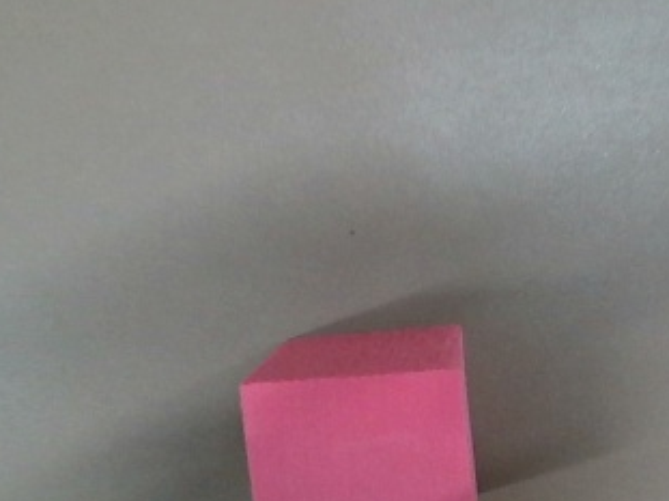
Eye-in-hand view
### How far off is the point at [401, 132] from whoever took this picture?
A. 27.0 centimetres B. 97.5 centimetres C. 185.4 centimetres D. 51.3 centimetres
A

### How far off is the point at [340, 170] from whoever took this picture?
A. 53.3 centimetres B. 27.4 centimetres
B

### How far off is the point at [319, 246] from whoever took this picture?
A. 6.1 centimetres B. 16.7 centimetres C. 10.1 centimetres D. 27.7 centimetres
D

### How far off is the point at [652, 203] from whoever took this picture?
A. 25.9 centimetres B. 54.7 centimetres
A

